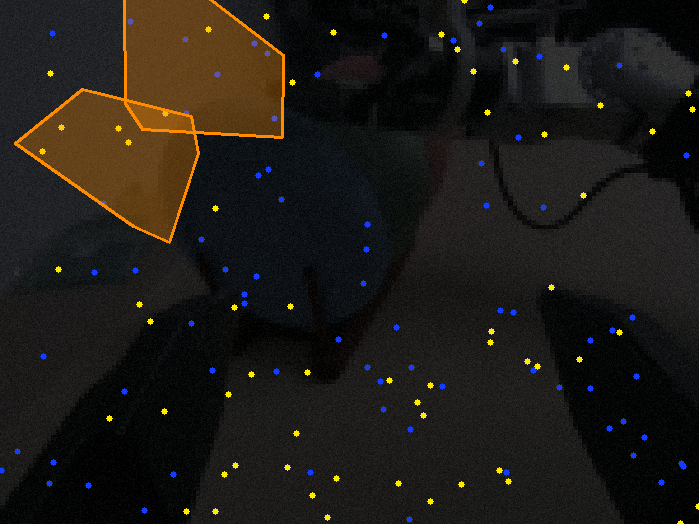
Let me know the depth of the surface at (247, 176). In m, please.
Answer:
0.269
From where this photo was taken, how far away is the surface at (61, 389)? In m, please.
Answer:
0.361
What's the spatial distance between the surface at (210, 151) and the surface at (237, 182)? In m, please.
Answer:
0.026
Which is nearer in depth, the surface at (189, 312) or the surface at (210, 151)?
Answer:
surface at (189, 312)
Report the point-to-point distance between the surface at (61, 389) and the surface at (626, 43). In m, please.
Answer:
0.487
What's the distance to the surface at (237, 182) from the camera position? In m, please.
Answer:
0.276
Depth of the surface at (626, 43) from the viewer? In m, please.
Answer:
0.256
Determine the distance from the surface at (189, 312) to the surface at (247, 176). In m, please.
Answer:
0.204
